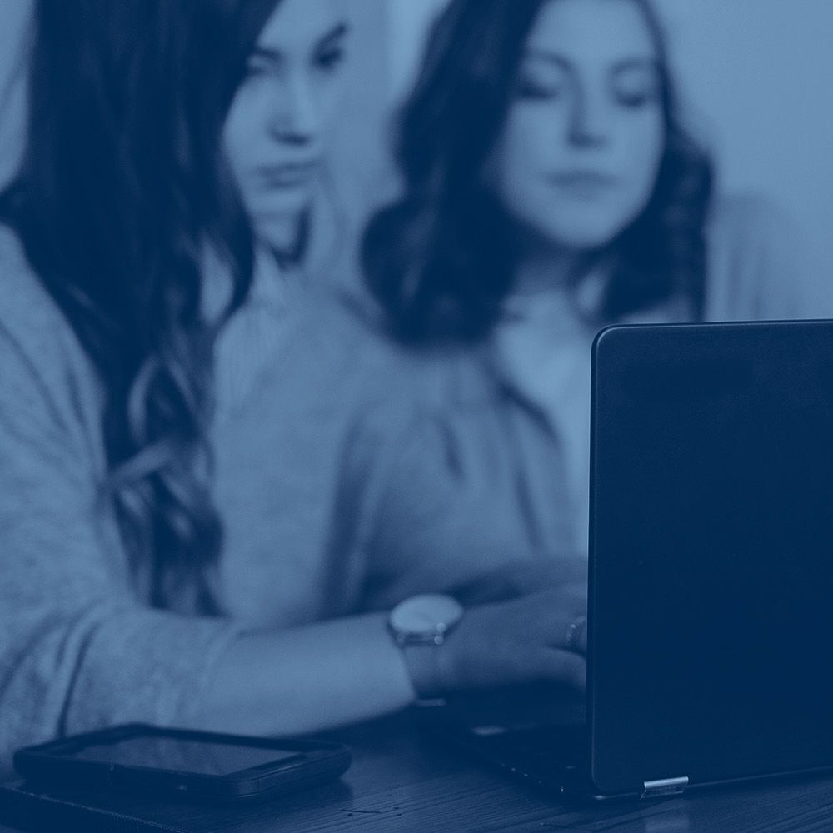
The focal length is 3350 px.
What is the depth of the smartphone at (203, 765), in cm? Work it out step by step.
Opposite edges: (18, 750), (334, 778)
Physical size parallel to the image plane ≈ 14.0 cm
Size in pixels = √((334 − 18)² + (778 − 750)²) = 317 px
Depth = focal length × physical size ÷ size in pixels = 3350 × 14.0 ÷ 317 = 147.9 cm
